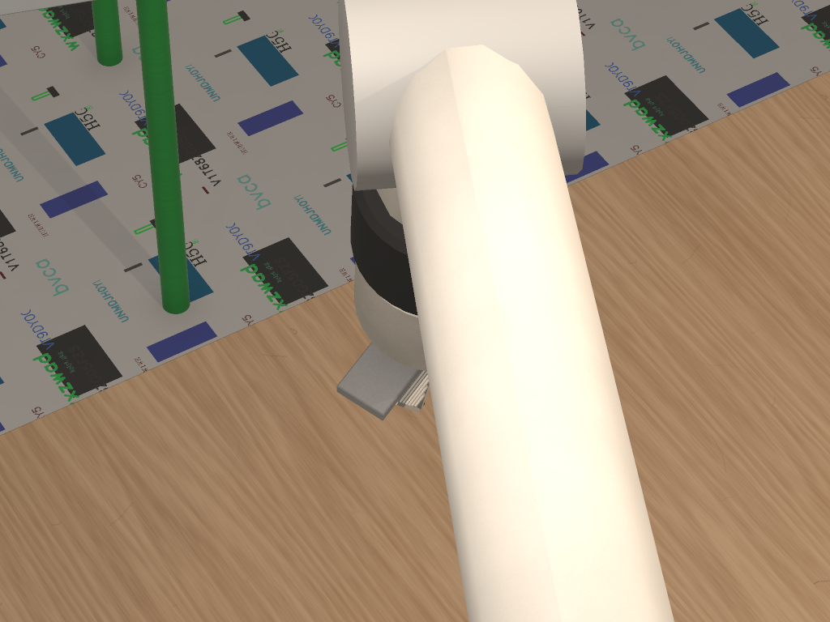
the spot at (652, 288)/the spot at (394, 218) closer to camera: the spot at (394, 218)
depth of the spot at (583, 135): 110 cm
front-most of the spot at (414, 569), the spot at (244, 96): the spot at (414, 569)
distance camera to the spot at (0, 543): 173 cm
